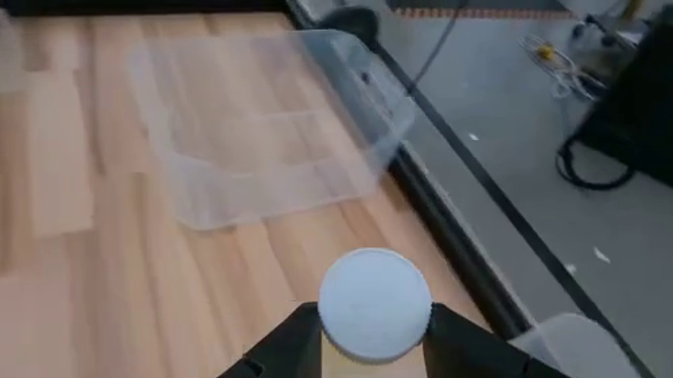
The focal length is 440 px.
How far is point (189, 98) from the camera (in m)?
0.423
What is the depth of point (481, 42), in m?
2.516
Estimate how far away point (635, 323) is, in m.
1.470
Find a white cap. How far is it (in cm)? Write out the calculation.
Pixel: (372, 303)
Edges: (348, 356), (399, 253)
Apparent span = √((399 - 348)² + (356 - 253)²) = 115 px
Real span ≈ 2.8 cm
Distance = focal length · real span / apparent span = 440 · 2.8 / 115 = 10.7 cm
